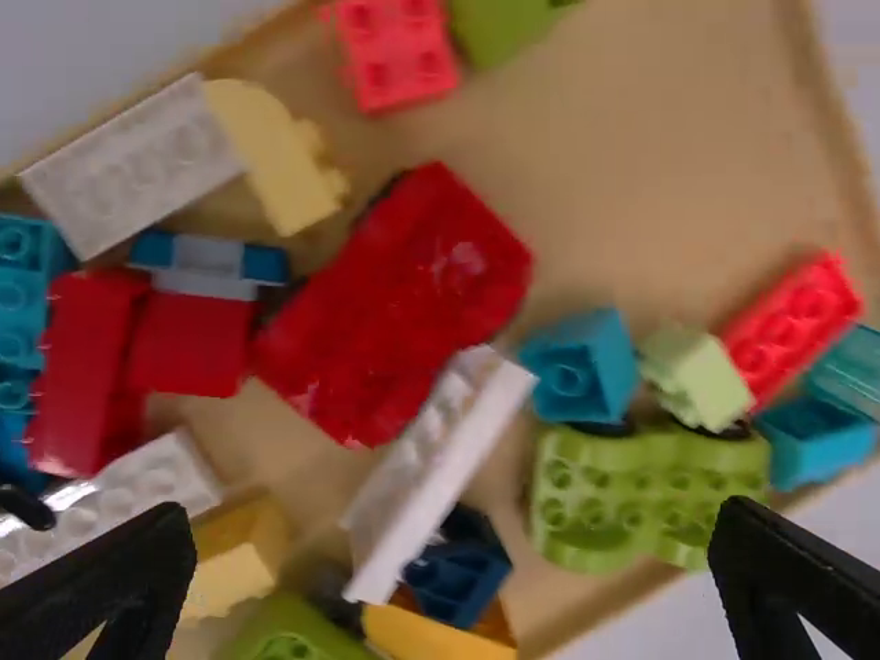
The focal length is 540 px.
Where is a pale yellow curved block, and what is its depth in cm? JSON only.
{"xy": [283, 154], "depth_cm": 16.3}
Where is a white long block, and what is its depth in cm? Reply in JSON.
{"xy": [436, 476], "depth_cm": 18.6}
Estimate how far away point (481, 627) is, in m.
0.216
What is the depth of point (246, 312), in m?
0.181
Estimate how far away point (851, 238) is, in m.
0.219
